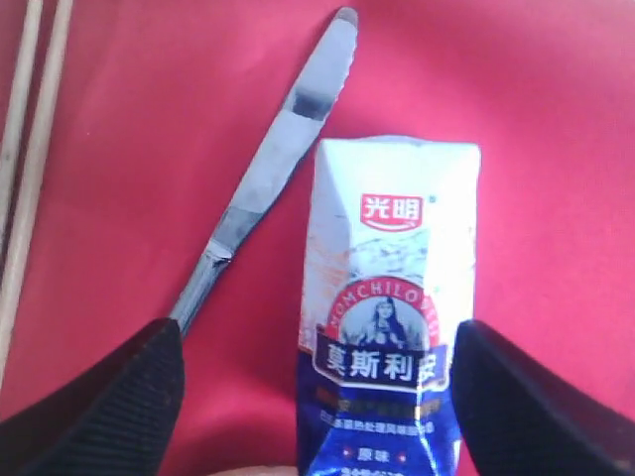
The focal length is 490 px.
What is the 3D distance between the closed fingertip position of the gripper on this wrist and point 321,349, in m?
0.023

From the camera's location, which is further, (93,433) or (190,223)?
(190,223)

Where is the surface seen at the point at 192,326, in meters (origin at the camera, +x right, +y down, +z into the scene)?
(-0.048, 0.042, 0.191)

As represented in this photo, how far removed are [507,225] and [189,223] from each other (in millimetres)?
117

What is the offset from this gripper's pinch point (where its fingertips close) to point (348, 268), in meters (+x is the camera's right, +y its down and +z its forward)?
(0.008, -0.020, 0.014)

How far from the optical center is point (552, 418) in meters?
0.076

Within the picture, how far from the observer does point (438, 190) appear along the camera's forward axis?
5.25 inches

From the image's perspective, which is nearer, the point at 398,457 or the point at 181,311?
the point at 398,457

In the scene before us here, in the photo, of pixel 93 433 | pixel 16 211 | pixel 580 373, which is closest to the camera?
pixel 93 433

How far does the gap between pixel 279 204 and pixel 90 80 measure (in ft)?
0.286

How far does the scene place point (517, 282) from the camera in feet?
0.565

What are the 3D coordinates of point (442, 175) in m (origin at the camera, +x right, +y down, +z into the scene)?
(0.034, -0.012, 0.134)

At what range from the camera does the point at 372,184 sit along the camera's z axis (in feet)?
0.442

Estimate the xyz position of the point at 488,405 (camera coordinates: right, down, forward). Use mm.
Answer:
(35, 37, 99)

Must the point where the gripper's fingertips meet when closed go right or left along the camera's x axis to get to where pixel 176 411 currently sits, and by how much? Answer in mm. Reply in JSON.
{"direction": "left", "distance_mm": 34}

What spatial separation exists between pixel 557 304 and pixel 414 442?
74 mm

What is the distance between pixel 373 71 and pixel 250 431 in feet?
0.469

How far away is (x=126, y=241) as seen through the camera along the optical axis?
7.56 inches

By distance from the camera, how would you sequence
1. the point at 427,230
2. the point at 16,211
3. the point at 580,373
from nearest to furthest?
the point at 427,230
the point at 580,373
the point at 16,211

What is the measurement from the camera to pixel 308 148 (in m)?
0.179

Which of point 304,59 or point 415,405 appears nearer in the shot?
point 415,405

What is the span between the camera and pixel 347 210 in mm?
135

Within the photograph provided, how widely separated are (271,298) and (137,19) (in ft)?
0.383

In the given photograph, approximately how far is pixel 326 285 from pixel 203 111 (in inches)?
3.41

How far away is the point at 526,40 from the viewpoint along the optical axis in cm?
16.3

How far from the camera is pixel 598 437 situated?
70 millimetres

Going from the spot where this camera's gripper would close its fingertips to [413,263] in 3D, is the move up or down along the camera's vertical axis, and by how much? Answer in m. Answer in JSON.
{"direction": "up", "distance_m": 0.021}
